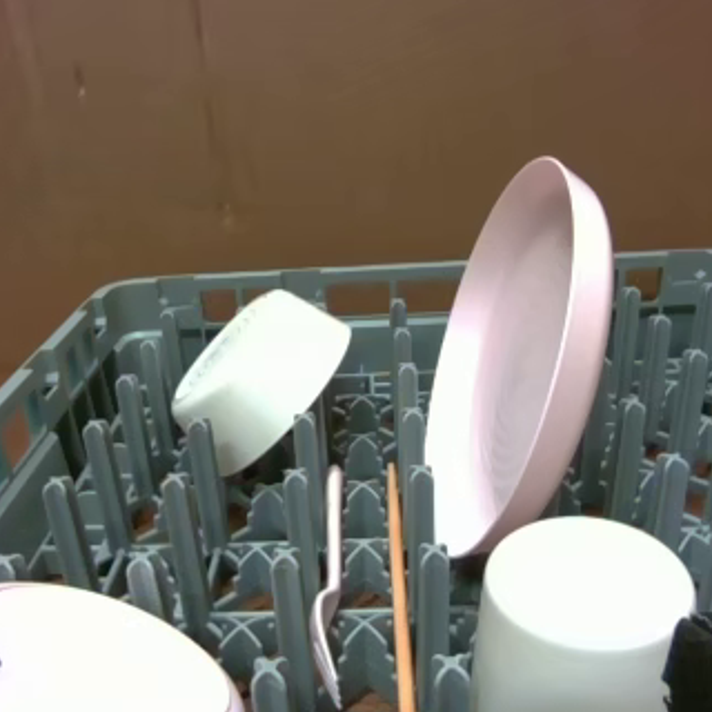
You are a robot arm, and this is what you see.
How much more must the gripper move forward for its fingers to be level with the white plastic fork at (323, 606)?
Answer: Around 17.3 cm forward.
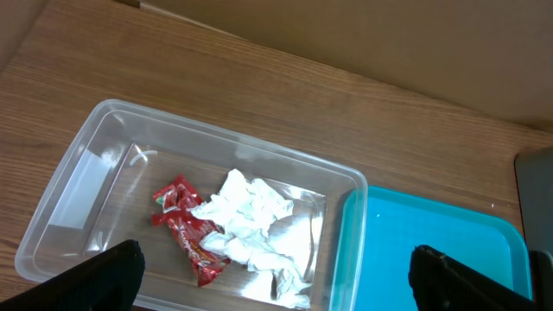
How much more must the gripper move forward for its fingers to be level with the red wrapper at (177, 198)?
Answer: Around 22.1 cm forward.
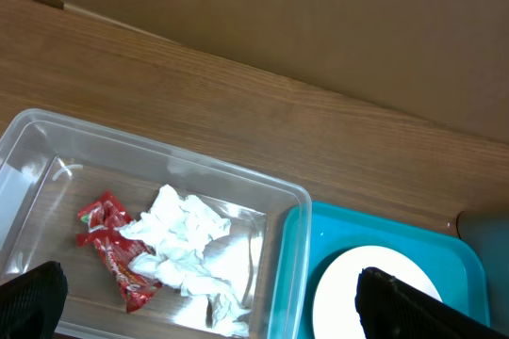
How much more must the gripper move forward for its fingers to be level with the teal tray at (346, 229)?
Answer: Around 28.2 cm forward.
